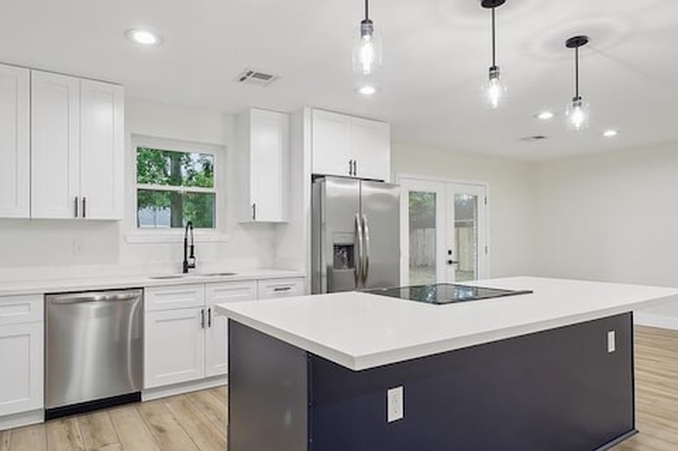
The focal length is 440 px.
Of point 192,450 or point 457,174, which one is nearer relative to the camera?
point 192,450

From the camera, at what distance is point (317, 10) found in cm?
236

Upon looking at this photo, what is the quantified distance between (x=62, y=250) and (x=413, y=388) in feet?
9.93

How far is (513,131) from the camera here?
5.13 meters

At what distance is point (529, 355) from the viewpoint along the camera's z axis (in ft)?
7.06

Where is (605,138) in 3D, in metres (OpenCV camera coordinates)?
(3.28, -1.06, 5.51)

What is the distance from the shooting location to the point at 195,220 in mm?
4137

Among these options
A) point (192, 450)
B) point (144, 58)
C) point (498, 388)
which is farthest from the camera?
point (144, 58)

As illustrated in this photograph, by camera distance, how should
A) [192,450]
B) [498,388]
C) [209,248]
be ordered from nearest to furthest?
[498,388] → [192,450] → [209,248]

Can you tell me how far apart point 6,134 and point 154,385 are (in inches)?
80.4

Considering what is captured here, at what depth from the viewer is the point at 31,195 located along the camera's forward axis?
9.96 ft

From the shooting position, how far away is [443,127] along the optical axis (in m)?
4.88

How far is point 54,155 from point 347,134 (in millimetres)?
2444

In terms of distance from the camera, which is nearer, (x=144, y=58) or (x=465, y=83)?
(x=144, y=58)

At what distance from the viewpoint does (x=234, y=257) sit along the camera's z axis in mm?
4250

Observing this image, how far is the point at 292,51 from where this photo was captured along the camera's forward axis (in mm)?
2861

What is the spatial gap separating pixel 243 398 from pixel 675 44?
3.28m

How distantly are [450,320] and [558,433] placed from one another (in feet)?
3.99

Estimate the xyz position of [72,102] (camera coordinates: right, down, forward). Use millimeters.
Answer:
(-1962, -905, 3206)

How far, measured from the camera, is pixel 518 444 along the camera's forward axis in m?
2.07

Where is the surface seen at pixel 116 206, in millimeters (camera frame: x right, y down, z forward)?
(-1730, -146, 3370)

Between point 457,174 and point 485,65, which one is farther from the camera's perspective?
point 457,174

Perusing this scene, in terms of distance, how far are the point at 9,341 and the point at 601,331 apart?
143 inches
